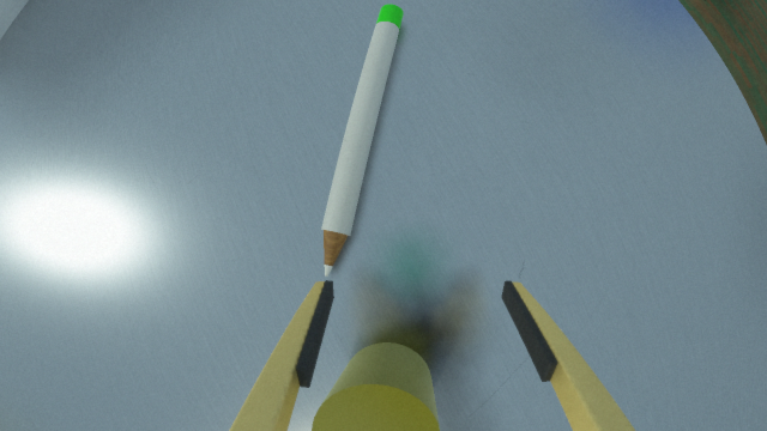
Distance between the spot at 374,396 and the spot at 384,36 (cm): 15.9
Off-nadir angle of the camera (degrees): 9
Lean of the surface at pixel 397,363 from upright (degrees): 0
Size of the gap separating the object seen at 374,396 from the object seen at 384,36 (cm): 3.7
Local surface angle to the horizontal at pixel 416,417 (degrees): 0
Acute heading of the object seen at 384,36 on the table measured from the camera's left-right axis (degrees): 78
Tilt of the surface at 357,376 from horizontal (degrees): 90
